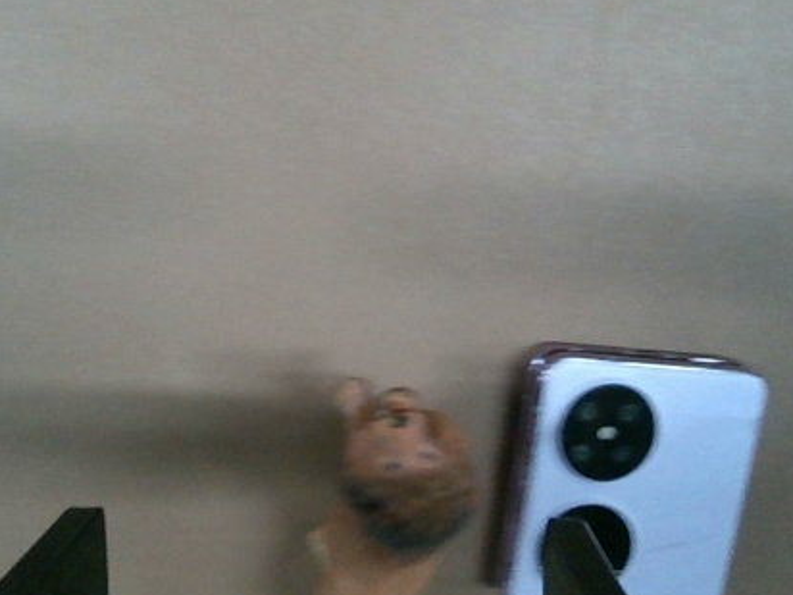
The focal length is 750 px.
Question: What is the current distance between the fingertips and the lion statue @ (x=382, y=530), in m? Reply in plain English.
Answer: Measured from the fingertips, the lion statue @ (x=382, y=530) is 0.015 m away.

